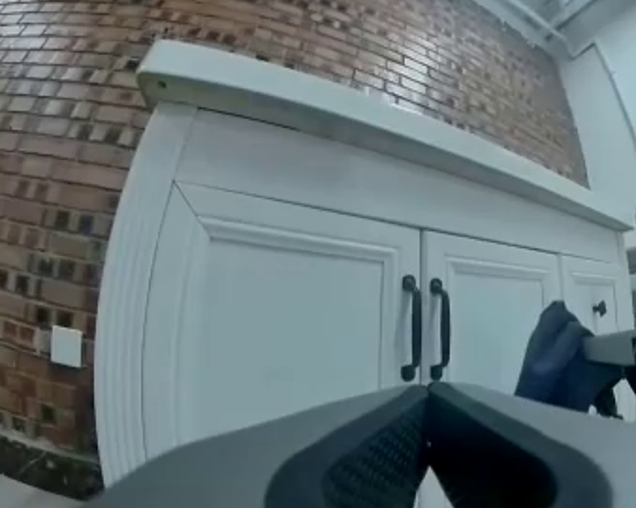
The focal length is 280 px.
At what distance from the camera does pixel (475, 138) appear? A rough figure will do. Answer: The depth of pixel (475, 138) is 0.35 m.
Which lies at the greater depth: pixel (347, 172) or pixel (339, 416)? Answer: In terms of distance to the camera, between pixel (347, 172) and pixel (339, 416) the larger belongs to pixel (347, 172).
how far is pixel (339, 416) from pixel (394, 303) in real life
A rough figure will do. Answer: Pixel (394, 303) and pixel (339, 416) sit about 0.26 m from each other.
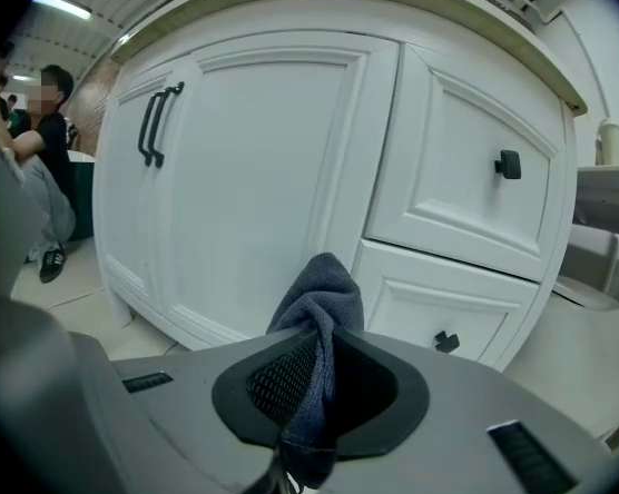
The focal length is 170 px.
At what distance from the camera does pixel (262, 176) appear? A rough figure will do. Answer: The depth of pixel (262, 176) is 0.16 m.
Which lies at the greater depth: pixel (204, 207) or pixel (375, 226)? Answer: In terms of distance to the camera, between pixel (204, 207) and pixel (375, 226) the larger belongs to pixel (204, 207).
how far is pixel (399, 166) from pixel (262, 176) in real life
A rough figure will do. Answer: Pixel (262, 176) and pixel (399, 166) sit about 0.13 m from each other.
